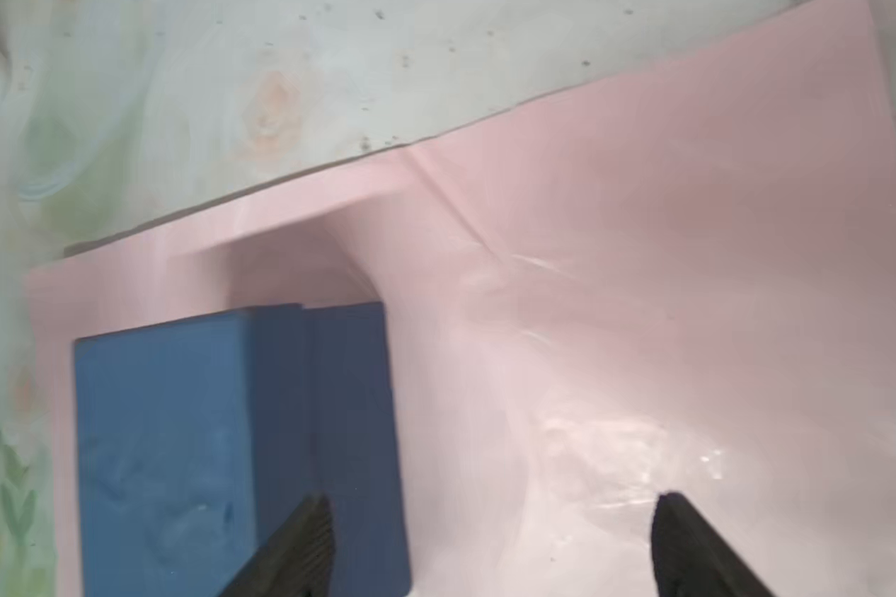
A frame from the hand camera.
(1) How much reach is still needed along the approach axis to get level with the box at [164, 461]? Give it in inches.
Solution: 2.9 inches
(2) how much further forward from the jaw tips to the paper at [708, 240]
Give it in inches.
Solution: 3.5 inches
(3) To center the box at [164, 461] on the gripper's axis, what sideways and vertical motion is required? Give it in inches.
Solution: Left by 5.1 inches; down by 2.7 inches
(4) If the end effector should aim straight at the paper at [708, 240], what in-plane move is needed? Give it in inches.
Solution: Right by 3.1 inches; up by 0.6 inches
